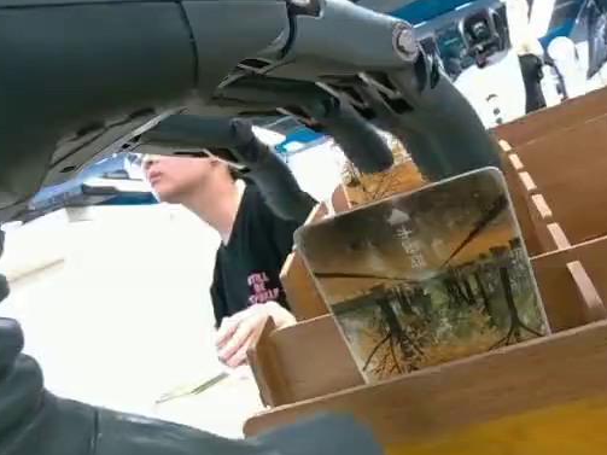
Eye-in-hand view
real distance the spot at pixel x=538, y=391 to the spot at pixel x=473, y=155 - 0.06m
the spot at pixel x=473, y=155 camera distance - 0.13m
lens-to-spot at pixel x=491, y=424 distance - 0.11m
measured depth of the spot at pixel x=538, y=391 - 0.10m
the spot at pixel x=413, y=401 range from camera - 0.11m
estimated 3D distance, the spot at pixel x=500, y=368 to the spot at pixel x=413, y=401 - 0.02m
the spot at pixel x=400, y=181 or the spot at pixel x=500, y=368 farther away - the spot at pixel x=400, y=181
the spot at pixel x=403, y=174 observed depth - 0.22m
